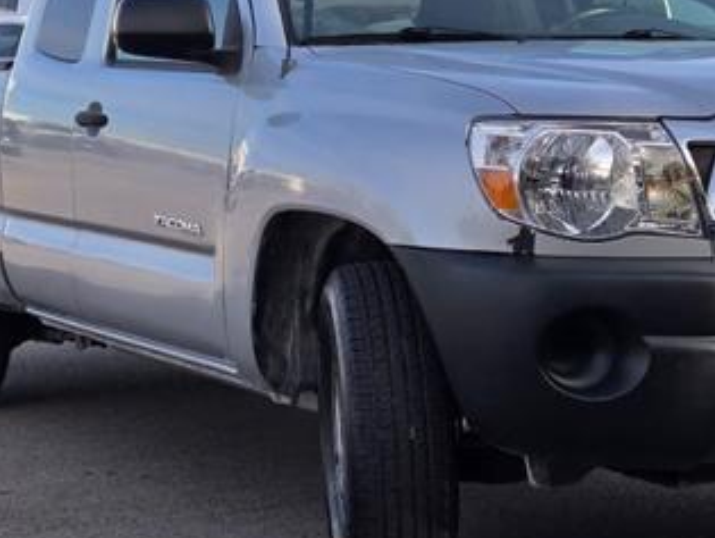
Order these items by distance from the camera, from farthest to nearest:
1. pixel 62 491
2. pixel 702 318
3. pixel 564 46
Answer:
pixel 62 491 → pixel 564 46 → pixel 702 318

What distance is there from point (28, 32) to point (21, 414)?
159 cm

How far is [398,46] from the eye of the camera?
5439 mm

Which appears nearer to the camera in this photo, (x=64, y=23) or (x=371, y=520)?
(x=371, y=520)

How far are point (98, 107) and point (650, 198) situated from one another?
2371mm

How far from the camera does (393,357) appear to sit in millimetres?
4741

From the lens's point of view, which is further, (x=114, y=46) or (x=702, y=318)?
(x=114, y=46)

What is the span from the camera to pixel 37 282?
6800 mm

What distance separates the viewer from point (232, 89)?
5558 millimetres

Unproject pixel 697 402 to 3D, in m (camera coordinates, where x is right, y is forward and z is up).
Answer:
(0.76, 4.36, -0.30)

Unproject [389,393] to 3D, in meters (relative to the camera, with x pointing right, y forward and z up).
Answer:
(0.08, 4.73, -0.30)

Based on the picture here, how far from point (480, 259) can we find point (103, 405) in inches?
149

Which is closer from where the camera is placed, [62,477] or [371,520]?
[371,520]

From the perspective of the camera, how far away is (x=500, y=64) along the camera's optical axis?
4966 mm

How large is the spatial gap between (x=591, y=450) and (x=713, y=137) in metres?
0.76

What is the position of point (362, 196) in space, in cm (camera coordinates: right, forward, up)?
(1, 482, 18)

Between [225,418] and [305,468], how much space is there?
991 mm

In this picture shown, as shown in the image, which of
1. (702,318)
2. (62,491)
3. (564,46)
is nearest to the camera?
(702,318)

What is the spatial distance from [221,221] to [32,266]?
1.49 meters

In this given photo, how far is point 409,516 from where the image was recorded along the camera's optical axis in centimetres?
479

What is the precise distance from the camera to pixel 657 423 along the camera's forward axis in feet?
14.4

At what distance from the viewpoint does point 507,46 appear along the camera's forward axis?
213 inches

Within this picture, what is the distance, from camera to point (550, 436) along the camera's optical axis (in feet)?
14.6
